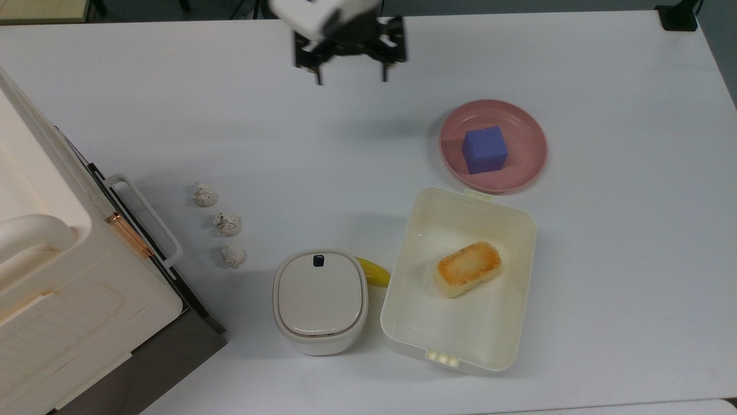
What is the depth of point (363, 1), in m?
0.553
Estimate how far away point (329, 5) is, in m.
0.528
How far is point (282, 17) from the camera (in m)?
0.541
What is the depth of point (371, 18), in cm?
59.9
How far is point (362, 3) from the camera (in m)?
0.555
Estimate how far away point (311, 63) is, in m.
0.685
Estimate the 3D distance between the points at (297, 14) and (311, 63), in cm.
15.4
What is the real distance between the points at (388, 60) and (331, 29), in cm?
11.4
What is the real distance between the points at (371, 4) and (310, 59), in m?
0.138
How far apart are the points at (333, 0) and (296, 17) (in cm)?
4.2
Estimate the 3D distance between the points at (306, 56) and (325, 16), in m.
0.160
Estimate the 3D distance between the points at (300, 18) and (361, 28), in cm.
9.3
